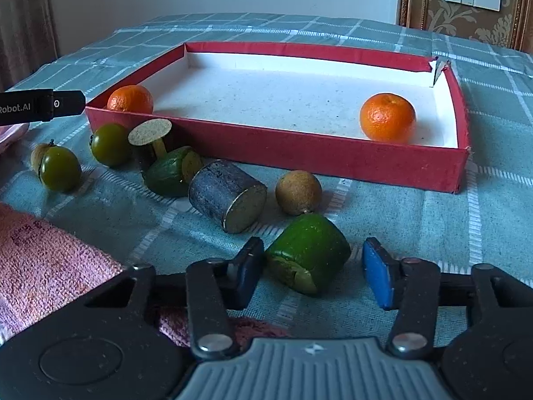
**Trimming the image upward from its lower edge, which of the green fruit chunk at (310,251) or the orange at (386,113) is the last to be trimmed off?
a) the green fruit chunk
b) the orange**
b)

**Suppose both were swapped for identical balls at the same spots. Which ball would appear tinier, the green fruit chunk or the orange at (386,113)?
a) the orange
b) the green fruit chunk**
a)

